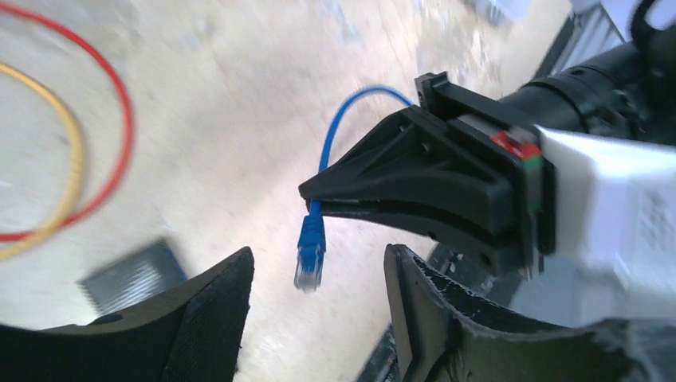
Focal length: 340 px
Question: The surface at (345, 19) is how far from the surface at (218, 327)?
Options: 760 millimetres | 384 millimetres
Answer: 384 millimetres

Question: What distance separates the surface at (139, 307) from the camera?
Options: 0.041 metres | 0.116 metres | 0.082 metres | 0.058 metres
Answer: 0.082 metres

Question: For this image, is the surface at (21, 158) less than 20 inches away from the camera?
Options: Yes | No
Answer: Yes

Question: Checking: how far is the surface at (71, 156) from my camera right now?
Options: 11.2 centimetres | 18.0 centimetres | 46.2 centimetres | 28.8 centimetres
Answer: 28.8 centimetres

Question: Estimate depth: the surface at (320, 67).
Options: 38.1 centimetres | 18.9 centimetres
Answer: 38.1 centimetres

